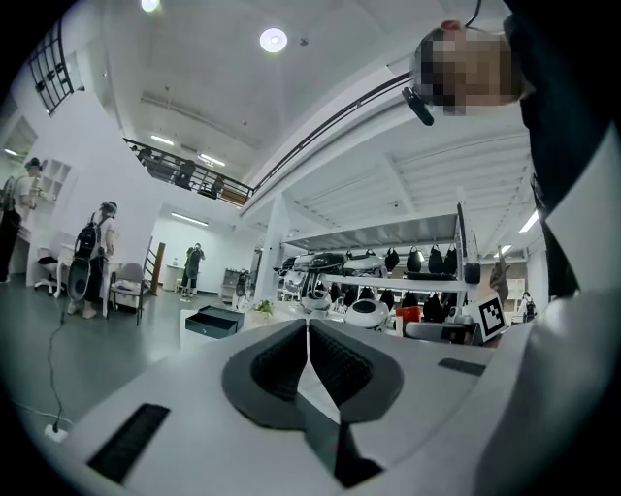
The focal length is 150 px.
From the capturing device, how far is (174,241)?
3623mm

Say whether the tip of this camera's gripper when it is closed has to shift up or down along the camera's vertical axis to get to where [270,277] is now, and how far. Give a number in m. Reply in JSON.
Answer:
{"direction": "down", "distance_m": 0.340}

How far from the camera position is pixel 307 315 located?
1384 millimetres

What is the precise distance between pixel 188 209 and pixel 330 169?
4341 millimetres

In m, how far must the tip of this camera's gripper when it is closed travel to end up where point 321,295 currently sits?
1.521

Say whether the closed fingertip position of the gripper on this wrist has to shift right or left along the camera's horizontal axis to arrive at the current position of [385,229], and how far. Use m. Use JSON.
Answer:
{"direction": "right", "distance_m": 0.592}

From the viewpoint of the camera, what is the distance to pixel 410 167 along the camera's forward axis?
4.926ft

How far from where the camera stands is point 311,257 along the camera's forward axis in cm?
147.7

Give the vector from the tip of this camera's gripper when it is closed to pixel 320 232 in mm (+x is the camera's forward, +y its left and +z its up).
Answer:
(1324, -116, 209)

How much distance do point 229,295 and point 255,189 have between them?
3.767 meters

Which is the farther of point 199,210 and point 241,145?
point 241,145

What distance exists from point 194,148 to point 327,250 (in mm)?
7210

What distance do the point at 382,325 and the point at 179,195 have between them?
4919mm

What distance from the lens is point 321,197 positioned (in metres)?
2.617

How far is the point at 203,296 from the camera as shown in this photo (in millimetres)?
3947

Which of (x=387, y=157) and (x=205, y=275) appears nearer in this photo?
(x=387, y=157)

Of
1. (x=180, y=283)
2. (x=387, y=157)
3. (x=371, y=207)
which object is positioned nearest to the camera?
(x=387, y=157)

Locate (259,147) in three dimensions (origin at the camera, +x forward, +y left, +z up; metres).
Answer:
(4.819, 1.854, 3.838)

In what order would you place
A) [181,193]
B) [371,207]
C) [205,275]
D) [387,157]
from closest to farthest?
[387,157] → [371,207] → [181,193] → [205,275]

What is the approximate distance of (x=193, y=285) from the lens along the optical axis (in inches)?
142.56

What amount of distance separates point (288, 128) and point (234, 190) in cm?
262.7

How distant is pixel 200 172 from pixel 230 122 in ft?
7.013

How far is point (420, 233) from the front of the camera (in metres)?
1.031

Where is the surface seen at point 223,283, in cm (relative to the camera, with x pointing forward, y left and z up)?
(462.1, 293.6, -124.4)

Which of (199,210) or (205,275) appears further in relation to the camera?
(205,275)

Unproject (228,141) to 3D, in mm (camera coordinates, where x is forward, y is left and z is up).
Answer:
(4548, 3087, 4125)

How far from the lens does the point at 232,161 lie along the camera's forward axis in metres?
5.616
